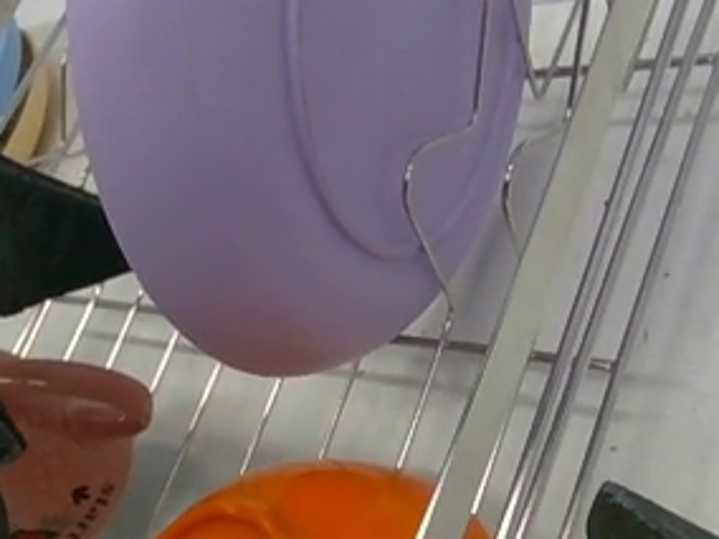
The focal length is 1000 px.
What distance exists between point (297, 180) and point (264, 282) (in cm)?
2.5

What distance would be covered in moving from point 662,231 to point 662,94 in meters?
0.058

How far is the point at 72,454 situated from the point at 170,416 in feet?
0.227

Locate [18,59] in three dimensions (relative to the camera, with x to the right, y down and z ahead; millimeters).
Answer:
(-191, -117, 559)

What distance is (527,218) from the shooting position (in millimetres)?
352

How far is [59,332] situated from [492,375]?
0.321 meters

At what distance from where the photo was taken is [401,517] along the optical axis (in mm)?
243

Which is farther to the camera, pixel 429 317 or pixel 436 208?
pixel 429 317

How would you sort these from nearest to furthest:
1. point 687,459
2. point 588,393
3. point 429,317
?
point 687,459 < point 588,393 < point 429,317

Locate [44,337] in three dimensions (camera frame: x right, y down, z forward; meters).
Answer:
(-0.153, 0.033, 0.473)

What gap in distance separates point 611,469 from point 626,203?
91mm

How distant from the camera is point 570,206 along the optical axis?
21.0cm

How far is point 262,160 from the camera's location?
0.717ft

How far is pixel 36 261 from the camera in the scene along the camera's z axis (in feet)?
0.854

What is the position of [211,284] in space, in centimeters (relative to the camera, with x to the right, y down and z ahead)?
(-3.4, 0.4, 22.8)

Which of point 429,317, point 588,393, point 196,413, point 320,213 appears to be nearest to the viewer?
point 320,213

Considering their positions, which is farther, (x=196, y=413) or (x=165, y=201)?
(x=196, y=413)

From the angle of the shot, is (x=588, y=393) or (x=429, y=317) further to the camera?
(x=429, y=317)

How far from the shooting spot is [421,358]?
0.344m

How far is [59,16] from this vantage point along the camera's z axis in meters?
0.659

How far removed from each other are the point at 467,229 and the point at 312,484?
0.098 m

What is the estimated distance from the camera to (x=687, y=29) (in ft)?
1.182

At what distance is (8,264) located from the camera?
0.857ft
